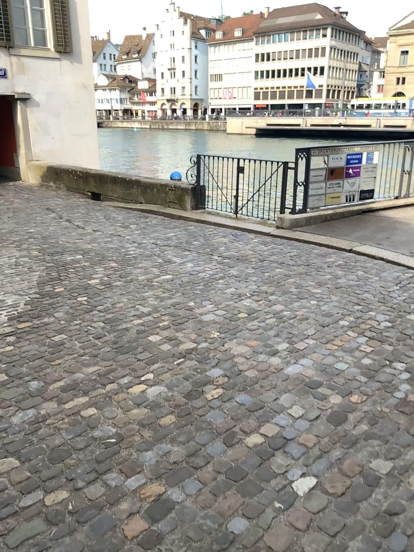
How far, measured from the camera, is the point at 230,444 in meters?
2.19

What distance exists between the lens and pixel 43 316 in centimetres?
365

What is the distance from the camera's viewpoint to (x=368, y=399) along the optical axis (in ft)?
8.41

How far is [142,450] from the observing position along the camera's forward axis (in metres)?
2.14

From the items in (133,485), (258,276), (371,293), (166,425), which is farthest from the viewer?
(258,276)

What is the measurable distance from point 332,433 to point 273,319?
1.43 meters

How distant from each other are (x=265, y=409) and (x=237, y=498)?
652mm

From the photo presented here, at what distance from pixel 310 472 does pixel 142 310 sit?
2.10m

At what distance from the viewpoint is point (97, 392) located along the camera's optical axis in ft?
8.57

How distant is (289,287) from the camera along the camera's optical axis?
14.4 ft

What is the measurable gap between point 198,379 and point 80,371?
742mm

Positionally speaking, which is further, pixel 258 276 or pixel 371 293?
pixel 258 276

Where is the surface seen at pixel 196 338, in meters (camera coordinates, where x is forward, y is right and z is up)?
(3.30, -0.07, -0.49)

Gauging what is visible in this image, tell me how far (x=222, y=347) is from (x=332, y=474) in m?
1.30

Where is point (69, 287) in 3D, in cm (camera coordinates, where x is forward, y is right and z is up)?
(435, -130, -16)

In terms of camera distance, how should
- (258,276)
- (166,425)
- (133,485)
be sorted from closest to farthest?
1. (133,485)
2. (166,425)
3. (258,276)

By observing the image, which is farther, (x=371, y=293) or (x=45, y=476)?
(x=371, y=293)

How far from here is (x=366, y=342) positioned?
3.24 metres

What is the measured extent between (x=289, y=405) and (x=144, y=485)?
927 mm

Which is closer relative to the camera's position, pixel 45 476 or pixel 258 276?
pixel 45 476

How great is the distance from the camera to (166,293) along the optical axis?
165 inches

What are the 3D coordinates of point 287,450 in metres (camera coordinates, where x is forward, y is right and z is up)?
(2.15, 0.38, -0.84)

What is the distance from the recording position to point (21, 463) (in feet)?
6.77
